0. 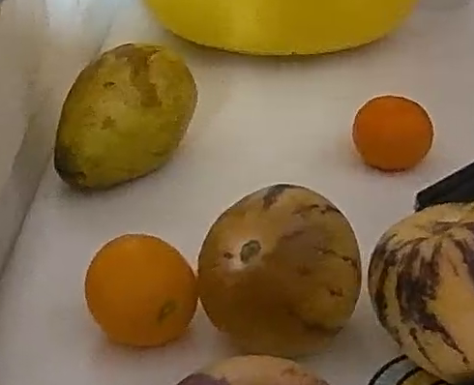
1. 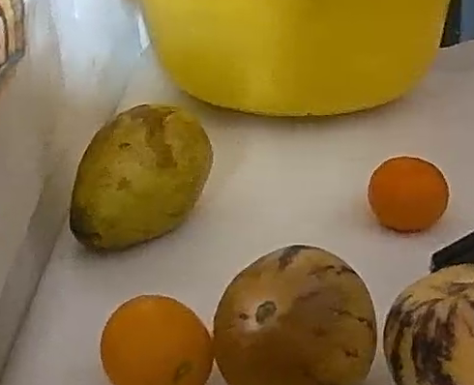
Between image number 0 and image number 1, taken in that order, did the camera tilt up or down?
Up

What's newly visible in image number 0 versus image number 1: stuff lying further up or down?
Down

